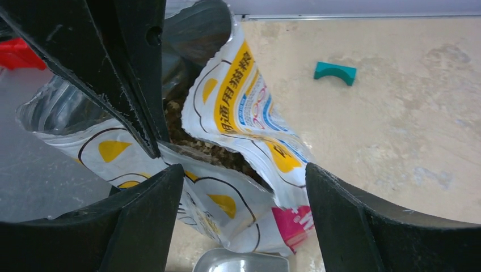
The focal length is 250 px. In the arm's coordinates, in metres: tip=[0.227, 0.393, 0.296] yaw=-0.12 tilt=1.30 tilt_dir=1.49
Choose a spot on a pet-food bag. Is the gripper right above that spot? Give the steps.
Pet-food bag: at (253, 211)
Spot straight below the gripper: (241, 182)
Gap right in the picture ~ 0.005 m
Gap up in the picture ~ -0.013 m
Picture right, in the arm's axes = (cos(yaw), sin(yaw)) = (cos(-0.12), sin(-0.12)) = (0.993, -0.120)
Picture up, in the arm's axes = (-sin(yaw), cos(yaw)) = (0.120, 0.993)
Move = gap right * picture right + gap up * picture up = 0.005 * (0.993, -0.120) + (-0.013) * (0.120, 0.993) = (0.003, -0.014) m
Goal = tip + move = (0.227, 0.393) + (0.003, -0.014) = (0.230, 0.379) m
Distance to move = sqrt(0.003**2 + (-0.014)**2) = 0.014 m
Lined up (within 0.02 m)? 0.014 < 0.02, so yes
